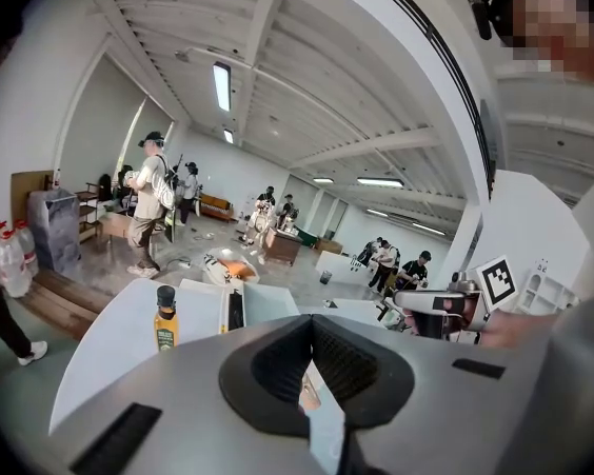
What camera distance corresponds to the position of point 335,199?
509.0cm

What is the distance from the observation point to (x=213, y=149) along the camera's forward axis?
14.987 ft

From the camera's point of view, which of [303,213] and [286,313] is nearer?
[286,313]

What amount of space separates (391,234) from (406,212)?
940mm

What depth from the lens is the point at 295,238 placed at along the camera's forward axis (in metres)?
3.776

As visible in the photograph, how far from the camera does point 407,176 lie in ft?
8.904

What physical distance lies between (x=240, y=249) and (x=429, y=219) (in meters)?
5.370

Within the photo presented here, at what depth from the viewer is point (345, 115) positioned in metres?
1.852

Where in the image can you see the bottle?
(164, 324)

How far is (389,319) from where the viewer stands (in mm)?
1387

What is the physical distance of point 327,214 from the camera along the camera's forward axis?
5177 mm

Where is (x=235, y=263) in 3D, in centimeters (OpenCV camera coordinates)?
(-89.3, 37.8, 222.5)

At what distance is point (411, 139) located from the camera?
58.27 inches

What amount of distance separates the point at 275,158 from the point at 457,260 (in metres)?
5.445

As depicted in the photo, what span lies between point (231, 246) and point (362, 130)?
3504 millimetres

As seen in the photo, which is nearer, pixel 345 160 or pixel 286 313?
pixel 286 313

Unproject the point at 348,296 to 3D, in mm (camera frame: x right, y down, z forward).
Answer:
(1172, 1378, 3434)

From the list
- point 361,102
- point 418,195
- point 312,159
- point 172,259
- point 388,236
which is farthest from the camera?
point 388,236
